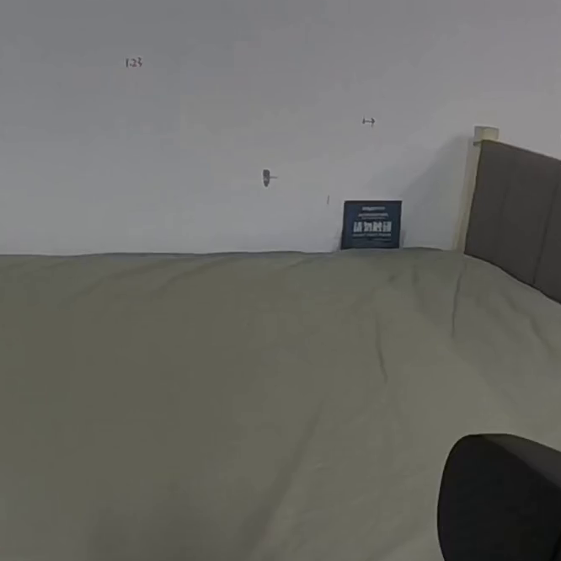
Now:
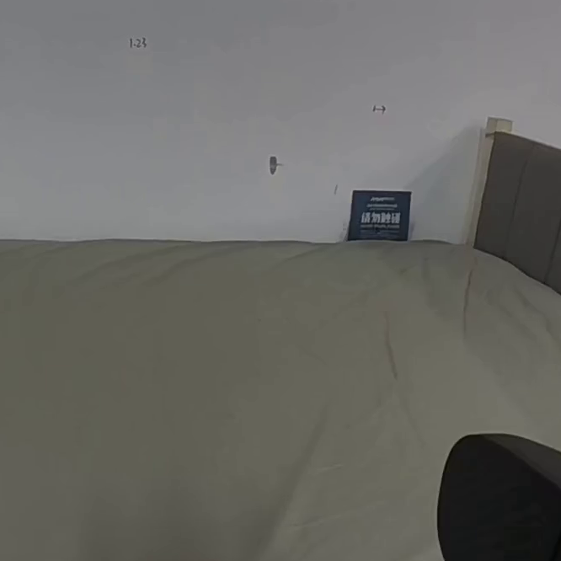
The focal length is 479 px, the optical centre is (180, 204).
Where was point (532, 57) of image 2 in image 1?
[518, 66]
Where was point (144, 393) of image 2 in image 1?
[146, 398]
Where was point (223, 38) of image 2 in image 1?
[216, 56]
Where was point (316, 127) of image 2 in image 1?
[307, 140]
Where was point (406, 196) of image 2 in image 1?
[397, 205]
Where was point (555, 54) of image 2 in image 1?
[541, 61]
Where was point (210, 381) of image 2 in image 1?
[208, 385]
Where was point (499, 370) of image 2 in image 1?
[486, 370]
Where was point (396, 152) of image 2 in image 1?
[386, 162]
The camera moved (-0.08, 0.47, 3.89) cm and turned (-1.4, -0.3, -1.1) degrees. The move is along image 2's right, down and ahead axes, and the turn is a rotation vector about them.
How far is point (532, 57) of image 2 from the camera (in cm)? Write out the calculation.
Match in image 1: (518, 66)
Lens distortion: too large to triangulate
Estimated depth ≈ 109.4 cm
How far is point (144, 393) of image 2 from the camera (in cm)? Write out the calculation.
Match in image 1: (146, 398)
Lens distortion: too large to triangulate
Estimated depth ≈ 59.6 cm
